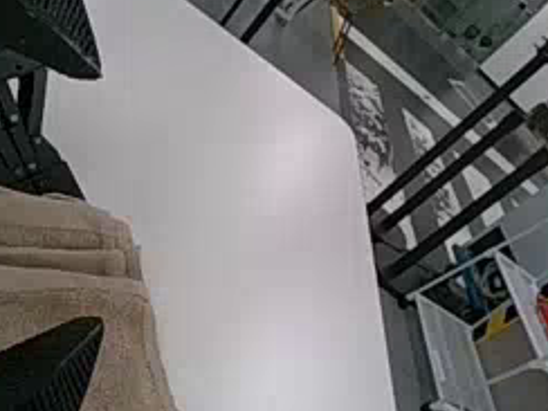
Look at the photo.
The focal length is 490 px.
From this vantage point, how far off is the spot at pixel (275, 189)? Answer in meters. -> 0.542 meters.
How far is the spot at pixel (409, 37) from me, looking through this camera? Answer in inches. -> 207.1 inches.
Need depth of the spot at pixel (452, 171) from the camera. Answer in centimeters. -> 226.5 centimeters.
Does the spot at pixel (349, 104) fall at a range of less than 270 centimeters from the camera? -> No.
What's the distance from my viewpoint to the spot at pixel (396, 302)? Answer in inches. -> 86.9 inches.
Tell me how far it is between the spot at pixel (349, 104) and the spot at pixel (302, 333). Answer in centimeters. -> 319.3 centimeters.
